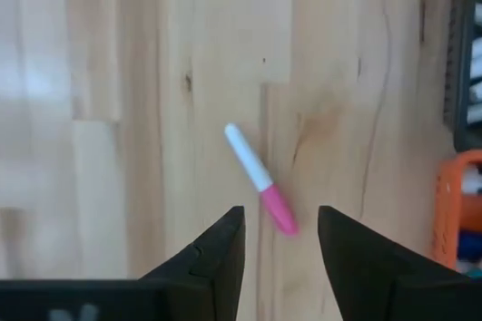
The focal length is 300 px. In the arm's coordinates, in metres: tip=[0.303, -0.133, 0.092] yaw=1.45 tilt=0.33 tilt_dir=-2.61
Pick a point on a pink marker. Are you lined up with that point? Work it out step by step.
Pink marker: pixel (273, 200)
Spot straight below the gripper: (298, 176)
Gap right in the image ≈ -0.016 m
Gap up in the image ≈ -0.015 m
Image right, in the arm's axes = (cos(yaw), sin(yaw)) = (cos(1.45), sin(1.45)) = (0.121, 0.993)
Image up, in the arm's axes = (-sin(yaw), cos(yaw)) = (-0.993, 0.121)
Move = gap right · image right + gap up · image up = -0.016 · (0.121, 0.993) + (-0.015) · (-0.993, 0.121) = (0.013, -0.018) m
Goal = tip + move = (0.303, -0.133) + (0.013, -0.018) = (0.316, -0.151) m
Length of the move = √(0.013² + (-0.018)²) = 0.022 m
Lined up (within 0.02 m)? 0.022 ≥ 0.02, so no
